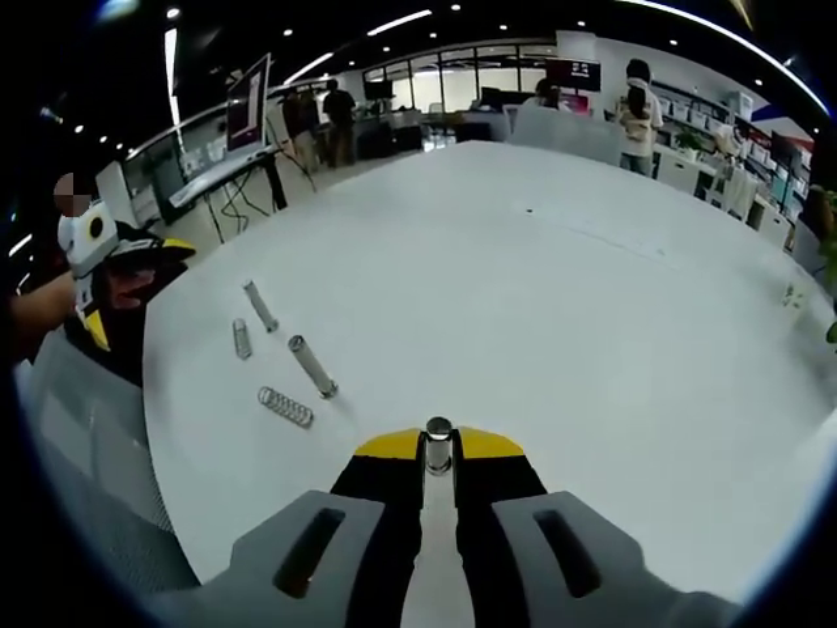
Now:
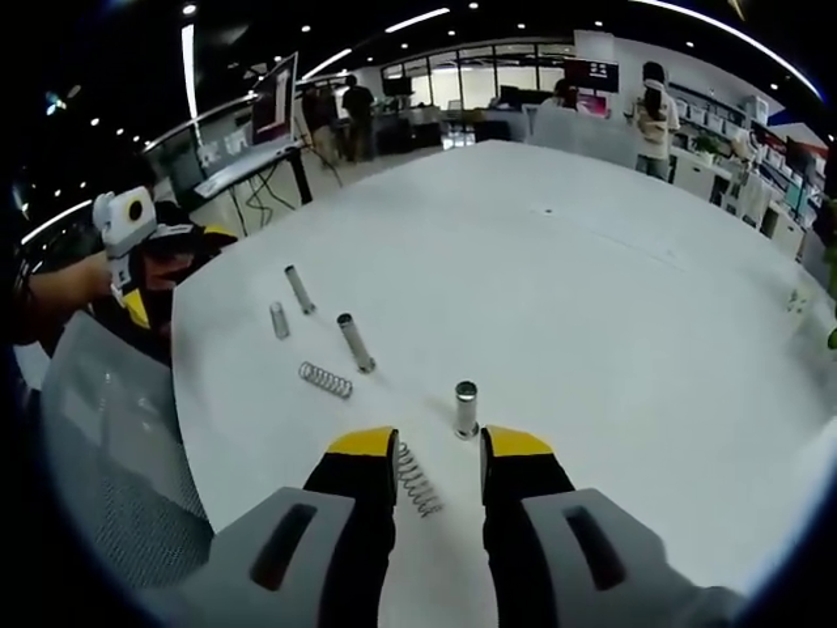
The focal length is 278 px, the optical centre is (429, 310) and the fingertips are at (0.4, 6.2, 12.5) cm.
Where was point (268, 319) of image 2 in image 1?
[231, 337]
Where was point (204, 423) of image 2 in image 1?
[171, 447]
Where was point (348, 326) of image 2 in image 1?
[301, 350]
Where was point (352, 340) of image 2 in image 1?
[308, 365]
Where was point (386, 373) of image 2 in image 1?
[350, 396]
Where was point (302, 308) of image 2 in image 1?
[265, 325]
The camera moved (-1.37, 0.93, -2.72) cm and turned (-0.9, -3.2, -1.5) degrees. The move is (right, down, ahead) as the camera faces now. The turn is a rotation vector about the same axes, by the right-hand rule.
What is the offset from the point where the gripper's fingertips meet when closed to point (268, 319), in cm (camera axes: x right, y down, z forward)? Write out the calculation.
In image 1: (231, 337)
Lens distortion: too large to triangulate
Estimated depth: about 29.1 cm
Right of the camera: about -19.2 cm
Down from the camera: about 1.1 cm
Offset = (right, down, depth) - fingertips = (-19.2, 1.1, 29.1) - (0.4, 6.2, 12.5) = (-19.6, -5.1, 16.6) cm
Would the fingertips close on that exact spot? no
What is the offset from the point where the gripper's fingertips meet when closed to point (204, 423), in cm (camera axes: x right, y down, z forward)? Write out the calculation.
In image 1: (171, 447)
Lens distortion: too large to triangulate
Estimated depth: about 18.9 cm
Right of the camera: about -22.3 cm
Down from the camera: about 11.1 cm
Offset = (right, down, depth) - fingertips = (-22.3, 11.1, 18.9) - (0.4, 6.2, 12.5) = (-22.7, 4.9, 6.4) cm
Would the fingertips close on that exact spot? no
